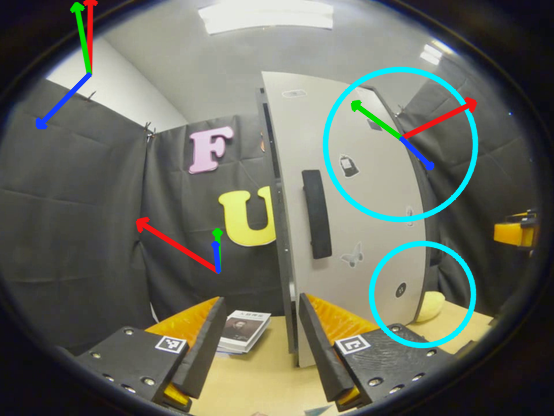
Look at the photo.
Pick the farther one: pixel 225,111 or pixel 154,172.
pixel 225,111
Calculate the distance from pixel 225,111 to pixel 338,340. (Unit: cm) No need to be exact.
302
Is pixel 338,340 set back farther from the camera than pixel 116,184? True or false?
False
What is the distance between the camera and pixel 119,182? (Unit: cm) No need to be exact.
80
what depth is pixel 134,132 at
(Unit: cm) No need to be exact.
90
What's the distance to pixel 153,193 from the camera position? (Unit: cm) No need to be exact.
92
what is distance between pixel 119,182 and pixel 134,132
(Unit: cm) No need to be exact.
45
